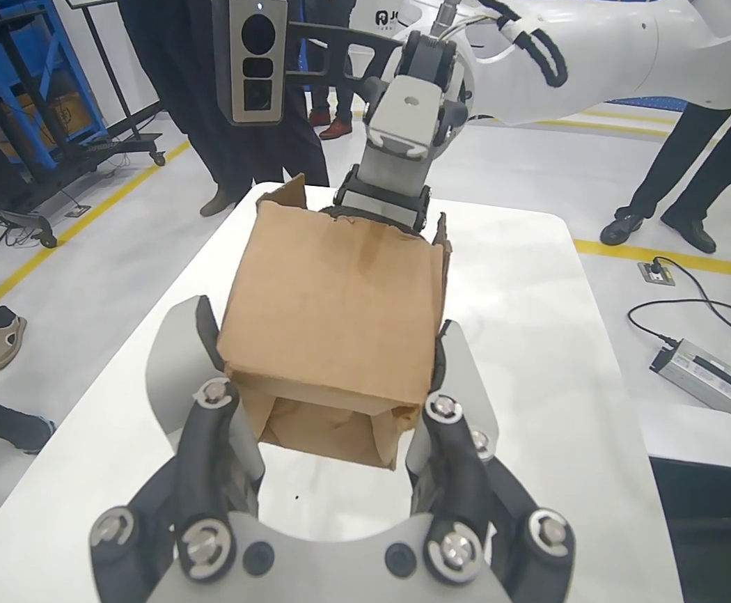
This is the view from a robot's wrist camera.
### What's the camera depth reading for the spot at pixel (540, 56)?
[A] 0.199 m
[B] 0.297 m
[A]

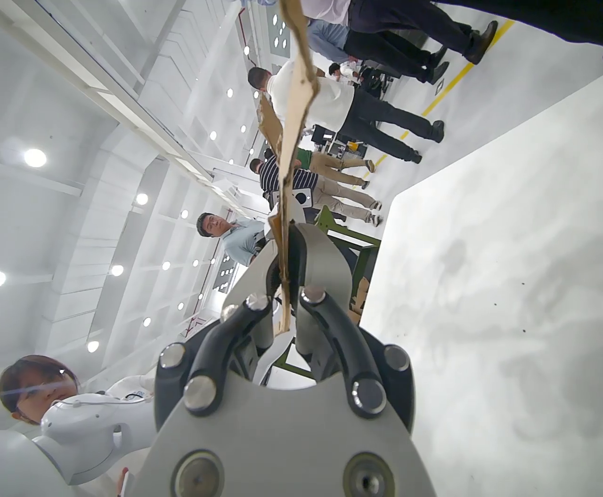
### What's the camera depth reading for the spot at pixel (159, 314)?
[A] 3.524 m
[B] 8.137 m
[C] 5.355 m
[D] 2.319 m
[C]

